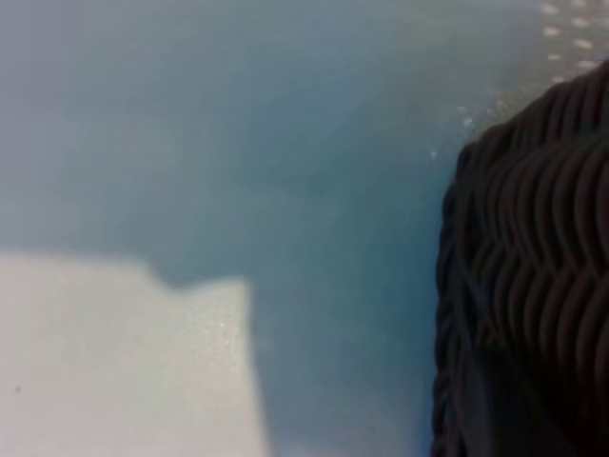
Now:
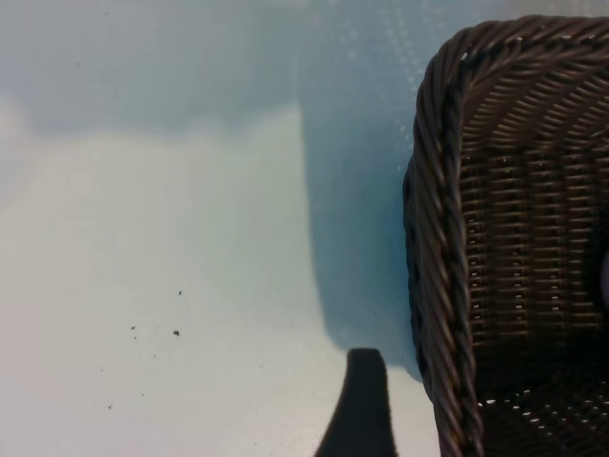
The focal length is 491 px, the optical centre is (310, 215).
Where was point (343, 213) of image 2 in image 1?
[368, 223]
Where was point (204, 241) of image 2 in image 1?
[81, 277]
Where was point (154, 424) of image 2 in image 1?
out of view
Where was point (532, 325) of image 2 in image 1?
out of view
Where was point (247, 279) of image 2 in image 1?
[175, 349]
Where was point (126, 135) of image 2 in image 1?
out of view
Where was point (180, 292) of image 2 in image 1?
[26, 382]
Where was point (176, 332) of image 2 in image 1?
out of view
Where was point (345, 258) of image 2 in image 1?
[363, 303]
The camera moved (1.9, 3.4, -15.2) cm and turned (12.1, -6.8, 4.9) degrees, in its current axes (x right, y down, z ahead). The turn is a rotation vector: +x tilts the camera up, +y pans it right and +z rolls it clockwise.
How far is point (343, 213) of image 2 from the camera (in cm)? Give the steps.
Same point in image 1: (368, 223)
Lens distortion: small
Corrected for the turn = (368, 223) rotated by (-12.1, 6.8, -4.9) degrees = (436, 322)
Parallax in y = 322 − 213 = 109 px
Pixels from centre = 322 − 215 = 107 px
Depth = (focal length × move down − pixels from centre × move ahead) / parallax = (491 × 3.4 − 107 × (-15.2)) / 109 = (1669.4 − (-1626.4)) / 109 = 3295.8 / 109 = 30.2 cm
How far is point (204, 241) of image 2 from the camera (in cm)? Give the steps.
Same point in image 1: (81, 277)
Lens distortion: small
Corrected for the turn = (81, 277) rotated by (-12.1, 6.8, -4.9) degrees = (149, 399)
Parallax in y = 399 − 241 = 158 px
Pixels from centre = 399 − 215 = 184 px
Depth = (focal length × move down − pixels from centre × move ahead) / parallax = (491 × 3.4 − 184 × (-15.2)) / 158 = (1669.4 − (-2796.8)) / 158 = 4466.2 / 158 = 28.3 cm
